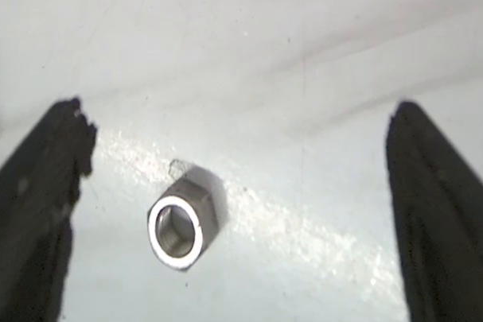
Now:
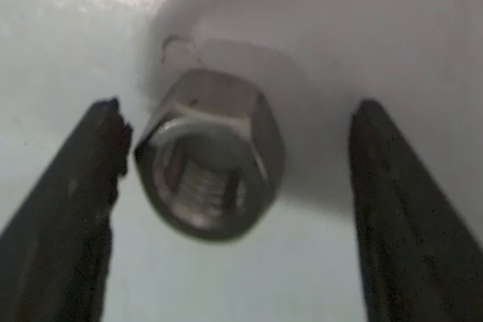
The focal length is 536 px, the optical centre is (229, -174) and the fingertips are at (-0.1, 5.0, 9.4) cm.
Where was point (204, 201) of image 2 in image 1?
[170, 249]
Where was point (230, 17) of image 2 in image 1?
[202, 155]
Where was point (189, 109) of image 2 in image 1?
[173, 194]
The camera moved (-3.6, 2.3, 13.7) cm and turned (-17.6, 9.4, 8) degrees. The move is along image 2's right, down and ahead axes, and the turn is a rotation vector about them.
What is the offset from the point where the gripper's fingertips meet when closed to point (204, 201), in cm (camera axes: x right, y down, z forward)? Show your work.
Match in image 1: (170, 249)
Lens distortion: small, but non-square pixels can throw off triangulation
Estimated depth ≈ 9.6 cm
Right of the camera ≈ -0.5 cm
Down from the camera ≈ 6.3 cm
From the fingertips = (right, down, depth) - fingertips = (-0.5, 6.3, 9.6) - (-0.1, 5.0, 9.4) = (-0.4, 1.3, 0.2) cm
If I closed now, would that point be between the fingertips? maybe
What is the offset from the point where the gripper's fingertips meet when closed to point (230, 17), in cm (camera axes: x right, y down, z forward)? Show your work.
Match in image 1: (202, 155)
Lens distortion: small, but non-square pixels can throw off triangulation
Estimated depth ≈ 10.0 cm
Right of the camera ≈ 0.0 cm
Down from the camera ≈ 3.3 cm
From the fingertips = (right, down, depth) - fingertips = (0.0, 3.3, 10.0) - (-0.1, 5.0, 9.4) = (0.1, -1.7, 0.6) cm
If I closed now, would that point be between the fingertips? maybe
